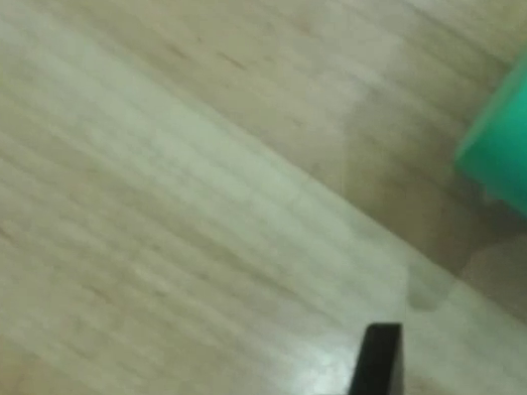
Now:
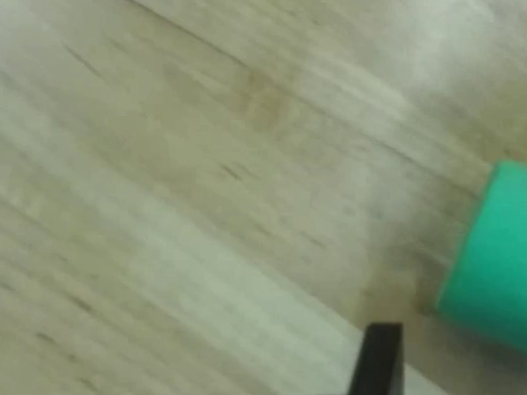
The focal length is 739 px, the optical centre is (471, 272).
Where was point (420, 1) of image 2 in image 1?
out of view
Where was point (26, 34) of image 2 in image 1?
out of view
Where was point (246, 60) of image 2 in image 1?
out of view
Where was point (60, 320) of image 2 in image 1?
out of view
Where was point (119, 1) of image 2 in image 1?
out of view
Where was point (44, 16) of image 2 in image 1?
out of view
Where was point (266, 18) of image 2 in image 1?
out of view
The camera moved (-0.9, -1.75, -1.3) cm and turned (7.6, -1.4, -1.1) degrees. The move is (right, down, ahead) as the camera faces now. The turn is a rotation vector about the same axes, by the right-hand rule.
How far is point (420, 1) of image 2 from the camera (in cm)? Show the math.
Same point in image 1: out of view, so can't triangulate
Depth by eye ≈ 17.3 cm
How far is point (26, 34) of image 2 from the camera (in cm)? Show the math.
Same point in image 1: out of view, so can't triangulate
Depth by eye ≈ 18.0 cm
